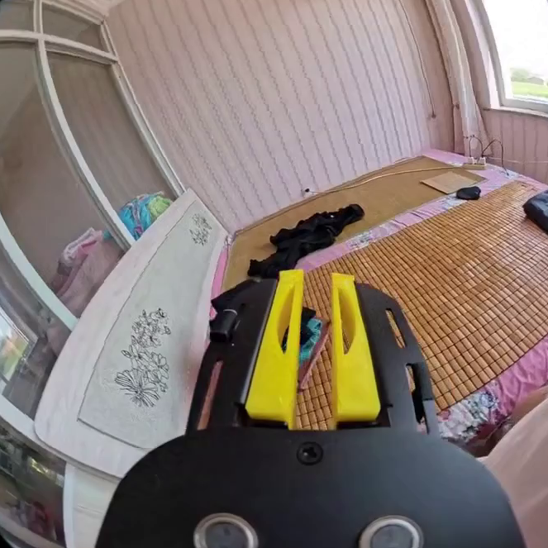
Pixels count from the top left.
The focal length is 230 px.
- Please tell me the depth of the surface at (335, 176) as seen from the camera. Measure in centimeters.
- 235.4 cm
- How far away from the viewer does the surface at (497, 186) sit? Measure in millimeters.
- 1174 mm
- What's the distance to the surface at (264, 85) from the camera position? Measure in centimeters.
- 181.6 cm
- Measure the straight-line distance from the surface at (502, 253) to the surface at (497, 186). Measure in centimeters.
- 87.8 cm
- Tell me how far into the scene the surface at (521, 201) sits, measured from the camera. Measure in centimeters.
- 94.7 cm
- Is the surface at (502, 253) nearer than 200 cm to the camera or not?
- Yes
